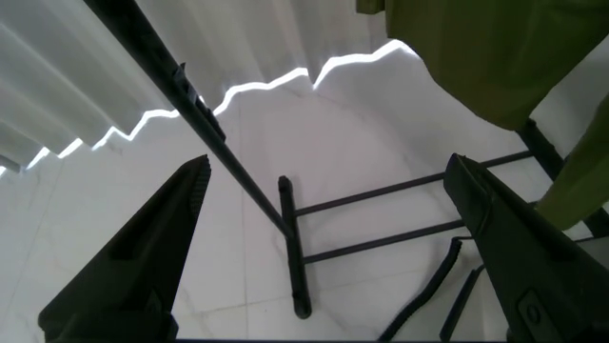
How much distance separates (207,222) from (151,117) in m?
0.591

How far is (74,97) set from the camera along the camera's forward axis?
1113 mm

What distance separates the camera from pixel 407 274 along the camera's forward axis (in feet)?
2.484

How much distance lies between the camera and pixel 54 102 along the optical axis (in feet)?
3.627

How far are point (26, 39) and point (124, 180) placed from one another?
0.513 meters

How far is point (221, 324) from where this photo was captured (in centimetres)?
80.0

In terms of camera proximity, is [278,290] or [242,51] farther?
[242,51]

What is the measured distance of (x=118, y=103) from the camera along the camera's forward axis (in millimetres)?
1189

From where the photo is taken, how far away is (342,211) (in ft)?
2.898

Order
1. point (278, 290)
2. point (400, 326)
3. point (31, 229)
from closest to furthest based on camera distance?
1. point (400, 326)
2. point (278, 290)
3. point (31, 229)

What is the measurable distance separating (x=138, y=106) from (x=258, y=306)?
3.068 ft

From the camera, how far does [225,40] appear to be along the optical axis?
1.073 metres

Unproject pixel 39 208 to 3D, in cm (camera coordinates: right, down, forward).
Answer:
(-100.1, 13.4, 116.7)

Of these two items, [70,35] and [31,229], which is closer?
[70,35]

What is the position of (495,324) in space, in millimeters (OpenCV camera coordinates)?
(417, 328, 664)

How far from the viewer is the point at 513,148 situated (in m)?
0.860

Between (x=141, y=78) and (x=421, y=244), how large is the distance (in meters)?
1.100

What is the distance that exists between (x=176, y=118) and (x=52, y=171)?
1.820 feet

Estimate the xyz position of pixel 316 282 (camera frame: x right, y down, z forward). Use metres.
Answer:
(0.036, 0.283, 0.799)

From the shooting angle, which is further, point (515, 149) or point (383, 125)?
point (383, 125)

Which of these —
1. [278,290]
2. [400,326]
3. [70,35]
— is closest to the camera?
[400,326]

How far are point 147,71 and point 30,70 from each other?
96.4 cm

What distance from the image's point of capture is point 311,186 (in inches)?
37.53
